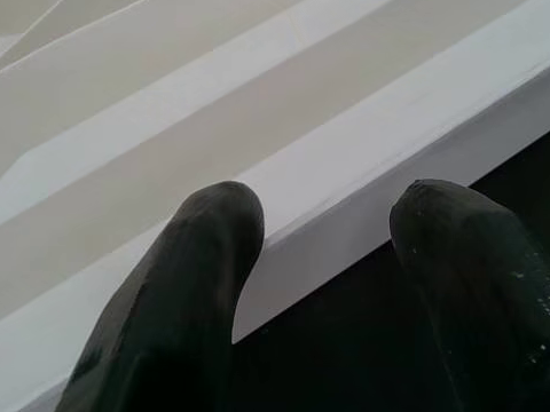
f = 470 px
farther target (point (361, 227), point (194, 221)) = point (361, 227)
point (488, 221) observed depth (centimetres) = 7.1
est. distance point (525, 8) to point (194, 221) (centimetres) = 12.6
point (370, 87) z distance from camera (centimetres) = 14.0
